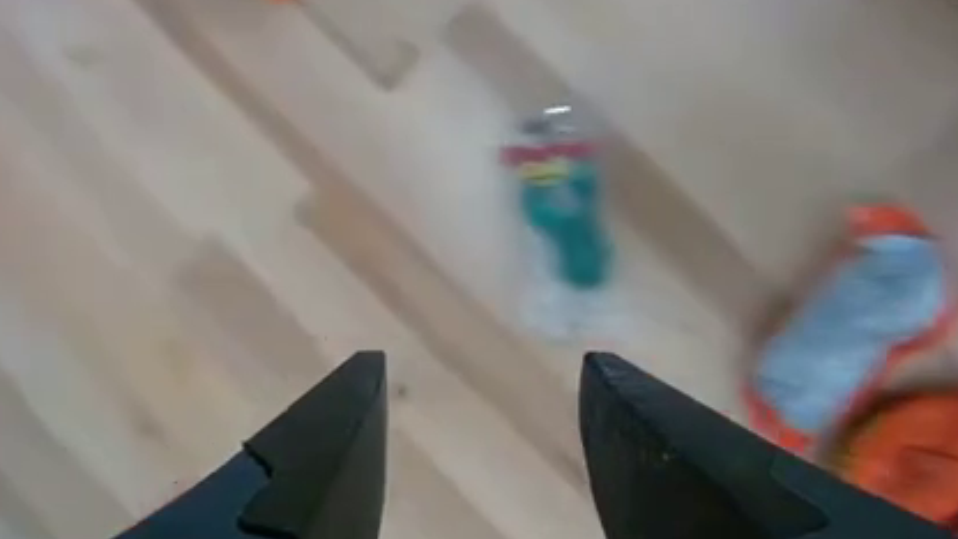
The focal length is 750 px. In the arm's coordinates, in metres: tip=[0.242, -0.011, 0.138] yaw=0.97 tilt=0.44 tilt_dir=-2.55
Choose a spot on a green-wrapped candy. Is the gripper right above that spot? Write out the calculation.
Green-wrapped candy: pixel (567, 224)
Where the gripper would land: (644, 243)
Offset right in the picture ≈ -0.024 m
Offset up in the picture ≈ 0.004 m
Picture right, in the arm's axes = (cos(yaw), sin(yaw)) = (cos(0.97), sin(0.97)) = (0.565, 0.825)
Picture up, in the arm's axes = (-sin(yaw), cos(yaw)) = (-0.825, 0.565)
Move = offset right · picture right + offset up · picture up = -0.024 · (0.565, 0.825) + 0.004 · (-0.825, 0.565) = (-0.017, -0.018) m
Target = tip + move = (0.242, -0.011) + (-0.017, -0.018) = (0.225, -0.029) m
Length of the move = √((-0.017)² + (-0.018)²) = 0.025 m
Lined up (within 0.02 m)? 0.025 ≥ 0.02, so no
